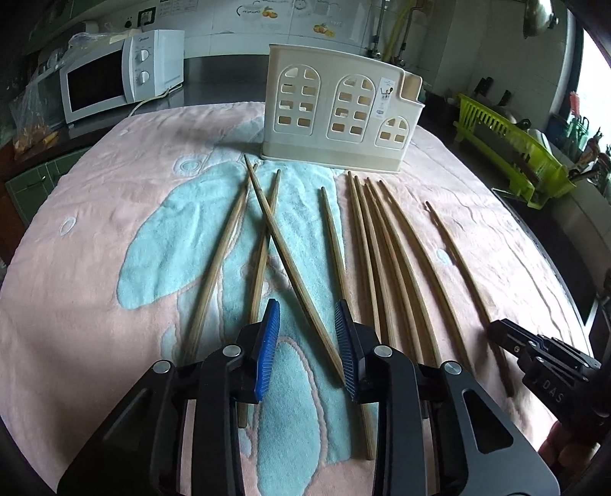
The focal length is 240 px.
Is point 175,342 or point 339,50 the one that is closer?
point 175,342

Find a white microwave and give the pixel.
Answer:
(122, 76)

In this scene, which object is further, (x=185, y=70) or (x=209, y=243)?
(x=185, y=70)

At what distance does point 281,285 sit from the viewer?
16.4 cm

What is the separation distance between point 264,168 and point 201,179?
7.4 centimetres

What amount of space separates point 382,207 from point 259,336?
0.642ft

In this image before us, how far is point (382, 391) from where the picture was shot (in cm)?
6.6

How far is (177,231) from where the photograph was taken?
0.18 meters

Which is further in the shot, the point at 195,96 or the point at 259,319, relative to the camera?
the point at 195,96

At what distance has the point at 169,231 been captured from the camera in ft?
0.58

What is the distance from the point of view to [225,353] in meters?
0.07

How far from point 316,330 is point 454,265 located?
0.16 meters

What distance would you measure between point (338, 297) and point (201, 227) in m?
0.12

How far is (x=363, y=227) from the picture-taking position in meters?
0.21

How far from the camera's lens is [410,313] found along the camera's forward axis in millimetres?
157

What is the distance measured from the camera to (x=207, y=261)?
0.17 metres

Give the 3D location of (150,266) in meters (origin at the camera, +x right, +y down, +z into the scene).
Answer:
(-0.121, 0.015, 0.151)

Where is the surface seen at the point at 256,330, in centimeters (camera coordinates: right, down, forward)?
(-2.2, 3.5, 9.3)

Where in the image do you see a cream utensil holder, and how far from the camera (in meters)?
(336,115), 0.236 meters
